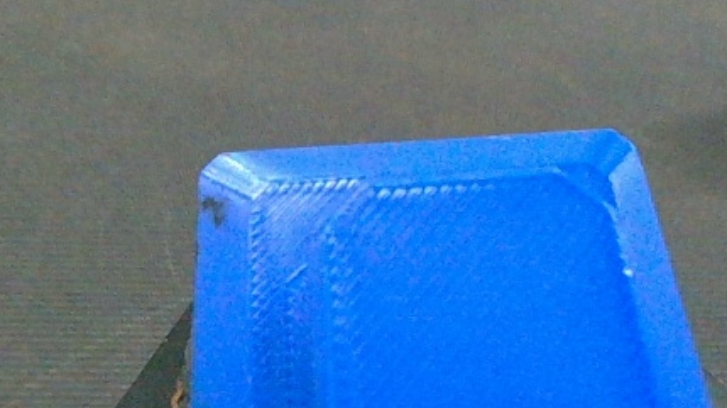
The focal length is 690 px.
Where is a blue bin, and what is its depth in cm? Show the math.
Location: (440, 341)
Endpoints: (193, 330), (688, 330)
Span in the image = 688 - 193 = 495 px
Real span ~ 4.6 cm
Depth = focal length * real span / span in the image = 690 * 4.6 / 495 = 6.4 cm
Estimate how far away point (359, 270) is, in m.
0.06
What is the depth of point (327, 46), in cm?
31.7
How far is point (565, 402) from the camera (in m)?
0.06
